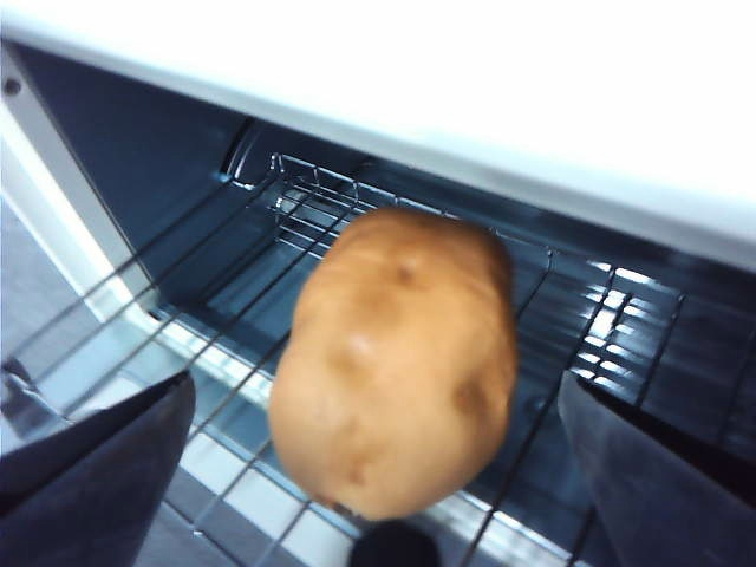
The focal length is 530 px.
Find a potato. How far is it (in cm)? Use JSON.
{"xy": [396, 359], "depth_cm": 12.0}
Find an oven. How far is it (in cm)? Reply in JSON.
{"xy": [533, 106], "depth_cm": 7.5}
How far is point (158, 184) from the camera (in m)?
0.240
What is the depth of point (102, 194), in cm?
22.1
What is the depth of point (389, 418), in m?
0.116
